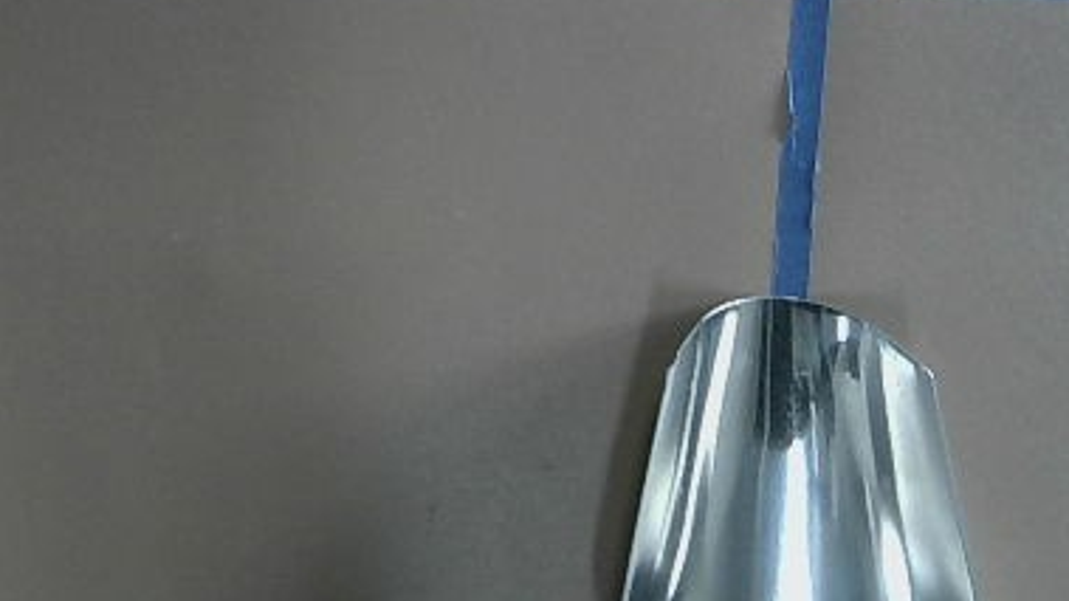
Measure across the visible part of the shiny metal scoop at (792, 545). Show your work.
True size: about 8.7 cm
Opposite edges: (633, 545), (963, 545)
Size in pixels = 963 - 633 = 330 px
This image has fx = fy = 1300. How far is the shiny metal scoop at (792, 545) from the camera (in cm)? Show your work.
Distance from the camera = focal length * true size / size in pixels = 1300 * 8.7 / 330 = 34.3 cm
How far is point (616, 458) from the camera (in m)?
0.353
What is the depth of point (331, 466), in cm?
34.8
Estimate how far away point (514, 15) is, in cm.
34.2
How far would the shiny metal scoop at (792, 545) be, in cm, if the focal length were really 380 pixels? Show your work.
Distance from the camera = focal length * true size / size in pixels = 380 * 8.7 / 330 = 10.0 cm
